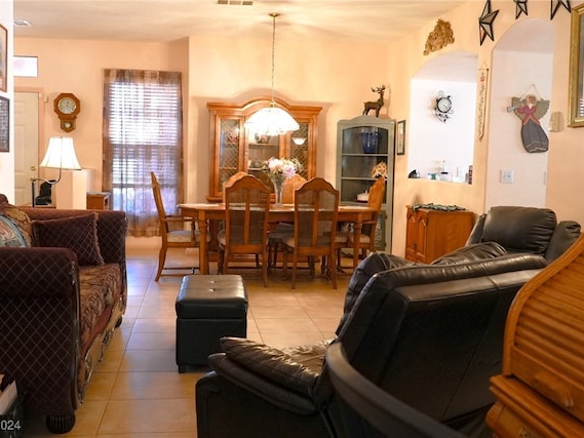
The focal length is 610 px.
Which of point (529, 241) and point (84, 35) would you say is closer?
point (529, 241)

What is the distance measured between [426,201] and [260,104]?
2401 mm

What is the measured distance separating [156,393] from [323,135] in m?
5.46

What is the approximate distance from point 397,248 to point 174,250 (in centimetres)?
290

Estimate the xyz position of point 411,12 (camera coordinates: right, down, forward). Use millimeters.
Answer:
(1229, -2130, 6274)

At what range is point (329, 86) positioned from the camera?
806 centimetres

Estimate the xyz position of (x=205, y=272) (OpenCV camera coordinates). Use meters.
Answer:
(-0.85, 0.53, 6.01)

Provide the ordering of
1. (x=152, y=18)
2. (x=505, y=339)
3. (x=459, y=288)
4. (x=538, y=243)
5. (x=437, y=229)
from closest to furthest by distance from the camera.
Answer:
1. (x=505, y=339)
2. (x=459, y=288)
3. (x=538, y=243)
4. (x=437, y=229)
5. (x=152, y=18)

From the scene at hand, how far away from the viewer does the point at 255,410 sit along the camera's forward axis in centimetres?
201

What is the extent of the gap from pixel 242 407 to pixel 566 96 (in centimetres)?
336

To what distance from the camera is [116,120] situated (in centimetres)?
796

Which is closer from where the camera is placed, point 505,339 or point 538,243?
point 505,339

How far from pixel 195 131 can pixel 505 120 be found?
4.02 meters

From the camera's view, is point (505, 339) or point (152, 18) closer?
point (505, 339)

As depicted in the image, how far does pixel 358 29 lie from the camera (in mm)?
7130

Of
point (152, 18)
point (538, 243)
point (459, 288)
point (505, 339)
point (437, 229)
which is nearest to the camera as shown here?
point (505, 339)

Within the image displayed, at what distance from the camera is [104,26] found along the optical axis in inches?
280

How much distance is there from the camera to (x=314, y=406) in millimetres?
1769

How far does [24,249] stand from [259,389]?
120 centimetres

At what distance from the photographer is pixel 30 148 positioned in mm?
7880

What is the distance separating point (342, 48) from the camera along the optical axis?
8024 mm

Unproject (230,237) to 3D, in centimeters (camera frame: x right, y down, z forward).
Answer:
(-58, 17, 575)

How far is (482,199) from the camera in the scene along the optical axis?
18.0 ft
